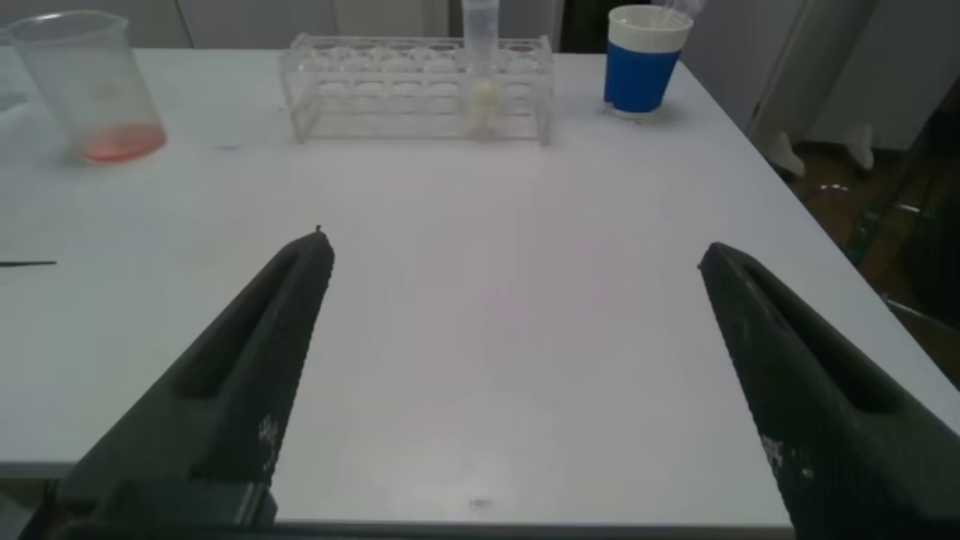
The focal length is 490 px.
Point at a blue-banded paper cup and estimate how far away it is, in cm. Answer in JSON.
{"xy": [648, 35], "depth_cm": 43.7}
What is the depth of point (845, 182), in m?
1.65
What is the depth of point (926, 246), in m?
1.21
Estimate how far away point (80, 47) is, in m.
0.37
